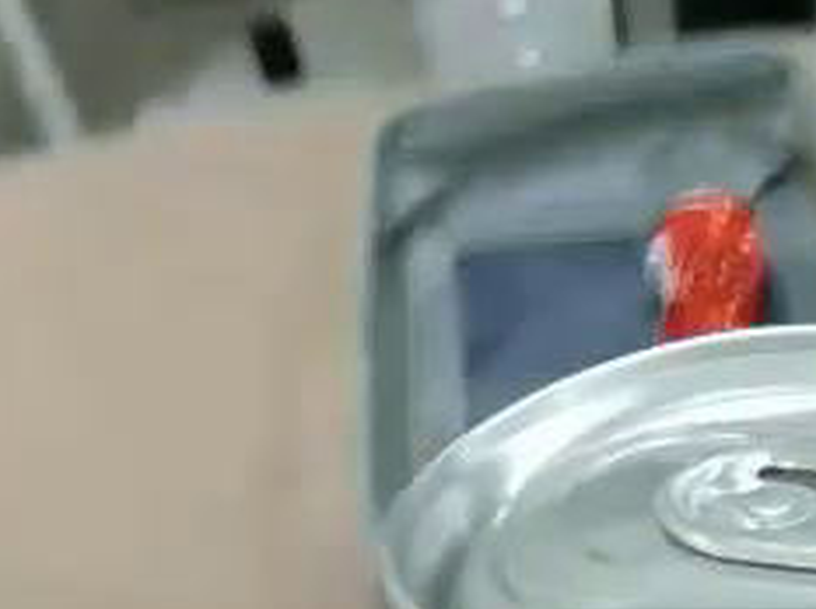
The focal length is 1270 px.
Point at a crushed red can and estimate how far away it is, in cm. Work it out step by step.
Pixel: (709, 260)
Opposite edges: (649, 271), (766, 252)
Span in pixels = √((766 - 649)² + (271 - 252)²) = 119 px
Physical span ≈ 5.4 cm
Distance from the camera = focal length × physical span / span in pixels = 1270 × 5.4 / 119 = 57.6 cm
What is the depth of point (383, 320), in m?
0.545
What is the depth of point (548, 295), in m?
0.616
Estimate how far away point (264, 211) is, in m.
0.692
